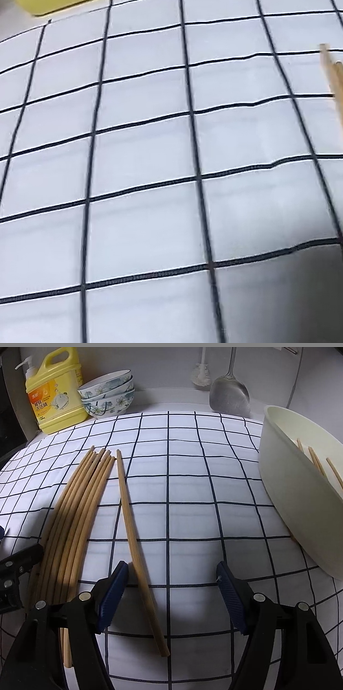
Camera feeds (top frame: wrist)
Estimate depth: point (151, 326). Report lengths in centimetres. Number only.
12.2

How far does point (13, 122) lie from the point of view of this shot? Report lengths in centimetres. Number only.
20.9

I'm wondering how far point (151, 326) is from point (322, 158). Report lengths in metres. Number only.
0.092

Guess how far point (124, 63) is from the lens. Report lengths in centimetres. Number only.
21.8

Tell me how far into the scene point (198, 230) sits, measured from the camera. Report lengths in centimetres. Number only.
14.2

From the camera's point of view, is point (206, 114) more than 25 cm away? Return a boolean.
False

